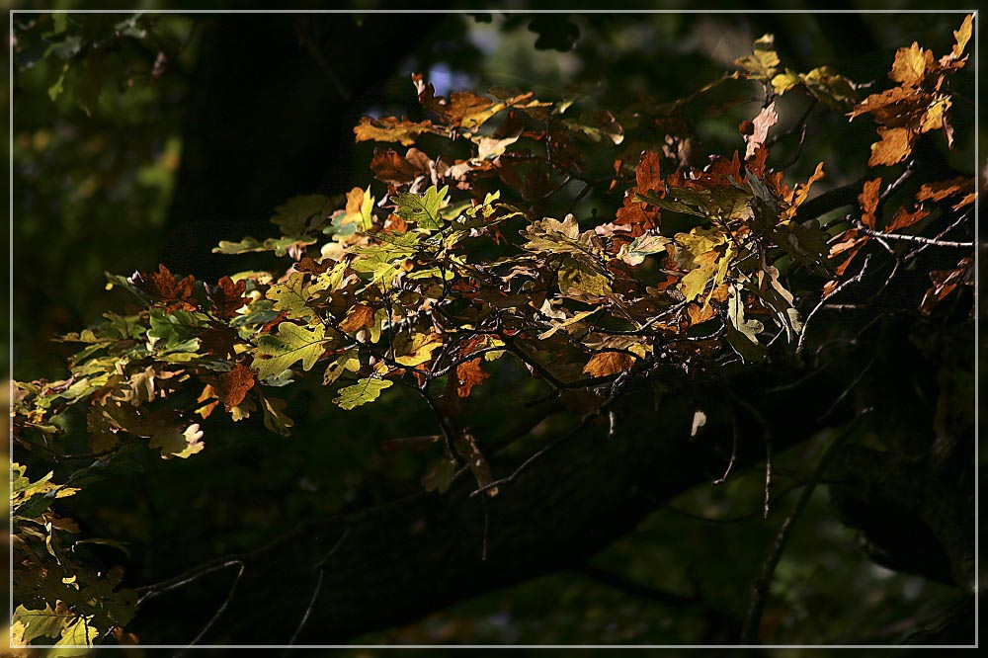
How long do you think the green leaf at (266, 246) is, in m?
around 0.114 m

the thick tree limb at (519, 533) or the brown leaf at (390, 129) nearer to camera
The brown leaf is in front.

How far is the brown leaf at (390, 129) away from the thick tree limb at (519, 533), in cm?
approx 74.4 cm

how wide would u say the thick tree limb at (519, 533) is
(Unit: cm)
It's about 17.0 cm across.

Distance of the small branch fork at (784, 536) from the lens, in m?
1.541 m or so.

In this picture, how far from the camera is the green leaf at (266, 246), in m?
The camera is 1.472 m from the green leaf at (266, 246).

